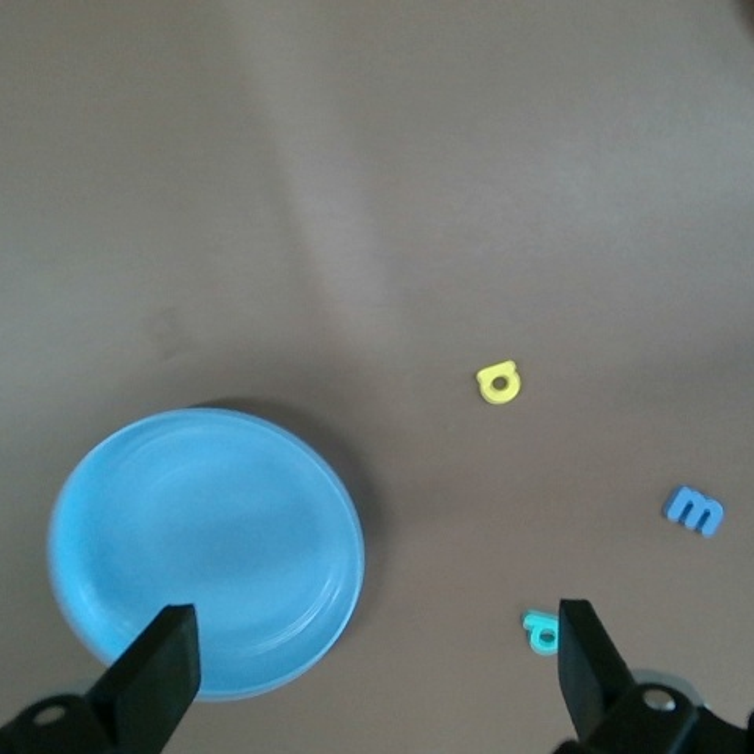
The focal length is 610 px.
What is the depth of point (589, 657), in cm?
12.1
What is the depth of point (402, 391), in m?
0.396
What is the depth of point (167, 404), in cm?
39.5
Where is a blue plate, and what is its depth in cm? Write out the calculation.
Location: (211, 509)
Edges: (60, 493), (353, 606)
Apparent span = sqrt((353 - 60)**2 + (606 - 493)**2) = 314 px
Real span ~ 19.8 cm
Distance from the camera = focal length * real span / apparent span = 610 * 19.8 / 314 = 38.5 cm
